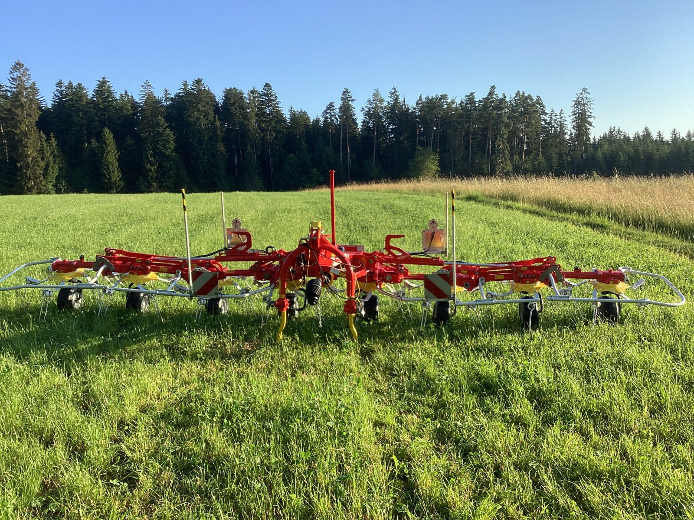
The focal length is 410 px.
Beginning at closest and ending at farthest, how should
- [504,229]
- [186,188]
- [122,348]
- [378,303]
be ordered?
[122,348]
[378,303]
[504,229]
[186,188]

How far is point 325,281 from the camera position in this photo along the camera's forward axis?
5.11 m

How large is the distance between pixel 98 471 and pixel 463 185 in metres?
30.5

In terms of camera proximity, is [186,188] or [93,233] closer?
[93,233]

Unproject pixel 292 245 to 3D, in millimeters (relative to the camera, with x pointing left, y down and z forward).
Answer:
(1493, -384, 11250)

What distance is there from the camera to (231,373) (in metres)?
4.12

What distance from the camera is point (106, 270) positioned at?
232 inches

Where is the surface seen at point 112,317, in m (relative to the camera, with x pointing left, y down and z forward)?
(3.26, 0.80, 5.75)

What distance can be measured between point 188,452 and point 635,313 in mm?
5485

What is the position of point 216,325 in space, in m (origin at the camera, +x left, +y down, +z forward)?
(1.73, 0.87, 5.48)

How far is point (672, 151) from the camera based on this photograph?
67500mm

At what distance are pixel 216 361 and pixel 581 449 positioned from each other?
11.2 ft

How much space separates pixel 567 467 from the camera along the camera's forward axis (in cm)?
272

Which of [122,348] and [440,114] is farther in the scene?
[440,114]

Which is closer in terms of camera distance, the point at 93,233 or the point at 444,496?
the point at 444,496

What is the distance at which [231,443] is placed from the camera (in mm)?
3066

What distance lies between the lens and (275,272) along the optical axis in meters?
5.33

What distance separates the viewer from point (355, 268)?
528 centimetres

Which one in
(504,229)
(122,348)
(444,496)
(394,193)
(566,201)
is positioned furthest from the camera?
(394,193)

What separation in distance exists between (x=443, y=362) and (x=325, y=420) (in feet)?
5.16

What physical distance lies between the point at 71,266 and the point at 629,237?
1337 cm

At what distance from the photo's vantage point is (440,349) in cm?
465

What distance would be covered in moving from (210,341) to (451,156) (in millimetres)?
77317
